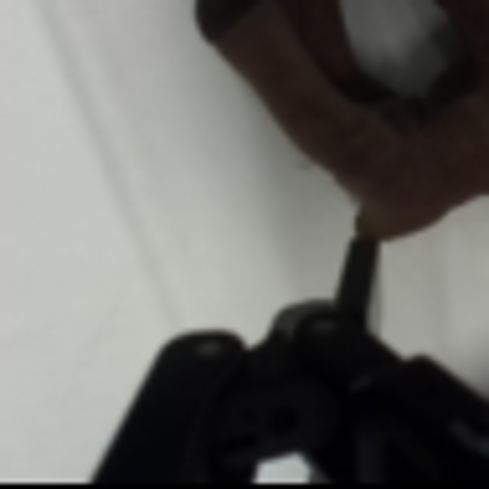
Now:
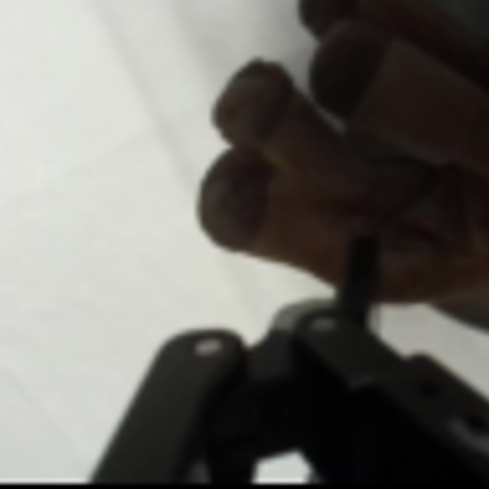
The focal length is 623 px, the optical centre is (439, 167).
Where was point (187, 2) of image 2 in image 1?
hidden
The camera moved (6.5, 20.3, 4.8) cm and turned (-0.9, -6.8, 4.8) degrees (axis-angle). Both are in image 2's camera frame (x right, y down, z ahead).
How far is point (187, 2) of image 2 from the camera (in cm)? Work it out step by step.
Same point in image 1: hidden, so can't triangulate
Depth ≈ 27.7 cm
